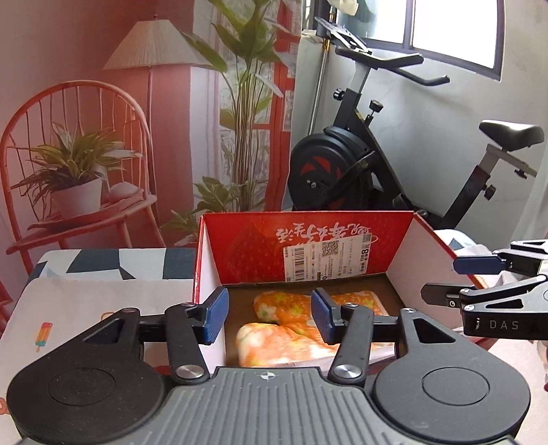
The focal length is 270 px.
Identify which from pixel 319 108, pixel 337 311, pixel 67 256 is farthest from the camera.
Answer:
pixel 319 108

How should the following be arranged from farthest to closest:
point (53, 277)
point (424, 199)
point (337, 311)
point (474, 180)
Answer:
point (424, 199)
point (474, 180)
point (53, 277)
point (337, 311)

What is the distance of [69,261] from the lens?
392mm

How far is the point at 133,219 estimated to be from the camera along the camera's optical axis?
2.230ft

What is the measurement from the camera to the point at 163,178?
695 mm

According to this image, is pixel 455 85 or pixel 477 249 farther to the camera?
pixel 455 85

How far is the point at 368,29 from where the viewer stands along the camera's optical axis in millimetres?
1160

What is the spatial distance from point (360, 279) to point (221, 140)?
0.565 metres

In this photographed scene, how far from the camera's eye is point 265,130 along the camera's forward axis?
842mm

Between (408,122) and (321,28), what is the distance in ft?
1.886

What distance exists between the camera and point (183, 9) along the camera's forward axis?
47.9 centimetres

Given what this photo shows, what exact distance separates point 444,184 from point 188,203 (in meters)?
1.052

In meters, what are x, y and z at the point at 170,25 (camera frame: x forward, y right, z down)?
(0.485, -0.248, -0.485)

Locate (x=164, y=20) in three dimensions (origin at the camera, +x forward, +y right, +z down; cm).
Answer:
(46.8, -25.9, -49.1)

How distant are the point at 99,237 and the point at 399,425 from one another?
0.765 meters

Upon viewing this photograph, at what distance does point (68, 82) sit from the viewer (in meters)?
0.395

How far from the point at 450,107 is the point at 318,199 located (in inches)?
29.96

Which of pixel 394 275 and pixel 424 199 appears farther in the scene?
pixel 424 199

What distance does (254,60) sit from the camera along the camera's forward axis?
27.21 inches

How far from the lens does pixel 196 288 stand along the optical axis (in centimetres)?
20.8

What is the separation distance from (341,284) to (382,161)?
0.735 metres

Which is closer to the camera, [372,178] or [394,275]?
[394,275]

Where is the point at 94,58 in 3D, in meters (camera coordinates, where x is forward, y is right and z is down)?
(0.410, -0.397, -0.371)
